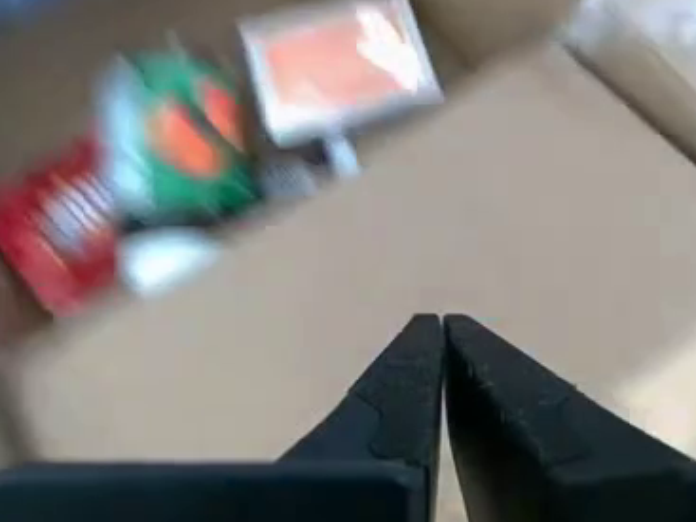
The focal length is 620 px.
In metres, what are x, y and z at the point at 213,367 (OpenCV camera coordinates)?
(-0.045, 0.035, 0.210)

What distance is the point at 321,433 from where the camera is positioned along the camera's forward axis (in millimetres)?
65

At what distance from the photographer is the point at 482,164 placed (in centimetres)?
22.5

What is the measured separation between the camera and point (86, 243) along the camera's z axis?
31.8 cm

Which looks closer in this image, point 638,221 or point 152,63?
point 638,221

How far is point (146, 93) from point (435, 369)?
24.4 centimetres

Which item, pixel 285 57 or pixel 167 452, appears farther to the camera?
pixel 285 57

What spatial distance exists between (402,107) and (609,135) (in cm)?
11.9

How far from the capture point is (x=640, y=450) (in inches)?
2.33

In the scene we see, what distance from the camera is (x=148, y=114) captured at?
0.923 feet

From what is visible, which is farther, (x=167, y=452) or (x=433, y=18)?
(x=433, y=18)

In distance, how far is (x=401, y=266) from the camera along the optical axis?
21.6 centimetres

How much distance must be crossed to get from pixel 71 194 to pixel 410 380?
0.962 ft

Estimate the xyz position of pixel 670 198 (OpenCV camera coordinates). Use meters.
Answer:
(0.117, -0.023, 0.215)

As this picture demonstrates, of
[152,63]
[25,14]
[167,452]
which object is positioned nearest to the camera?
[167,452]

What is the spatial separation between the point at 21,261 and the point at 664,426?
32.7 centimetres

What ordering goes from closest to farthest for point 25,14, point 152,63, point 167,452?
1. point 167,452
2. point 152,63
3. point 25,14

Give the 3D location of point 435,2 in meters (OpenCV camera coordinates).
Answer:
(0.047, -0.140, 0.325)

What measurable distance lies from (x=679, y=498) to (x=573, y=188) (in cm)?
19.7

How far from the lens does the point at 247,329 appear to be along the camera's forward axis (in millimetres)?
213

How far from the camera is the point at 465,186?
8.76 inches

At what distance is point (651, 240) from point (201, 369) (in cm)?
16.2

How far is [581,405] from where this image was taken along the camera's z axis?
6.9 centimetres
